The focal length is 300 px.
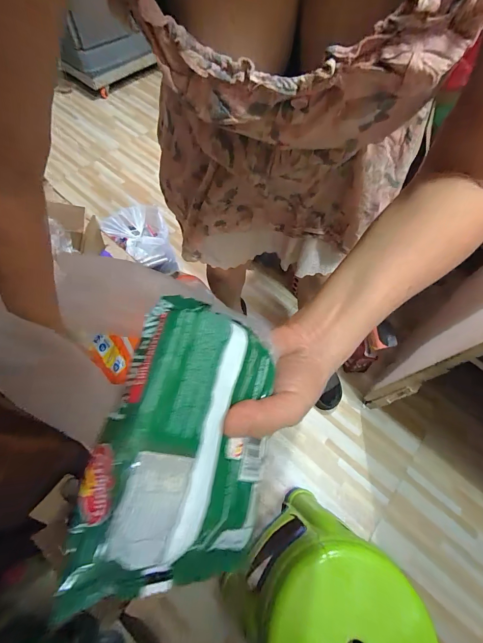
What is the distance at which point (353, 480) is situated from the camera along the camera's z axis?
901 mm

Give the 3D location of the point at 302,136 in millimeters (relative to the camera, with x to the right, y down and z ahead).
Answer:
(52, -158, 251)

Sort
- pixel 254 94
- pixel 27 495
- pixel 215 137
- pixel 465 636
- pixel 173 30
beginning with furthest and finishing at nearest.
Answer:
pixel 465 636, pixel 27 495, pixel 215 137, pixel 254 94, pixel 173 30

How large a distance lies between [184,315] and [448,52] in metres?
0.204

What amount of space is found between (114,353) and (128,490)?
1.402 ft

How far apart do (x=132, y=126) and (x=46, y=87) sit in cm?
160.6

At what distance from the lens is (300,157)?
13.51 inches

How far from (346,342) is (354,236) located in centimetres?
32.4

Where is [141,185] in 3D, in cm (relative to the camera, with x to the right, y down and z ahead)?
(-50.7, -69.2, 150.2)

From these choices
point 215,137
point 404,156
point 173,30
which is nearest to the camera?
point 173,30

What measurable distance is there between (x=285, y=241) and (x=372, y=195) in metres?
0.201

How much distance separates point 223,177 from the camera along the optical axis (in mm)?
397

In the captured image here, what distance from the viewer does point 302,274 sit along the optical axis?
62.4 centimetres

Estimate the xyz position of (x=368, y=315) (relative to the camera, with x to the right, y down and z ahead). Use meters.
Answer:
(0.103, -0.005, 0.241)

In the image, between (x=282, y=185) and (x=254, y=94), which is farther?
(x=282, y=185)

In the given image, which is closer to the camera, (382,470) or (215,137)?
(215,137)

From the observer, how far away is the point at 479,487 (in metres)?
0.869

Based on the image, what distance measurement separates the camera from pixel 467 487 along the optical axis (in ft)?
2.865

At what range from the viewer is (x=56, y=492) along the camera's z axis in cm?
60.6

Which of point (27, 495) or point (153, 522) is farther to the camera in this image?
point (27, 495)

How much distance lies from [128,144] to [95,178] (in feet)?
1.194

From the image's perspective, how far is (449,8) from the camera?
0.150m

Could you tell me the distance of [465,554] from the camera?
819mm
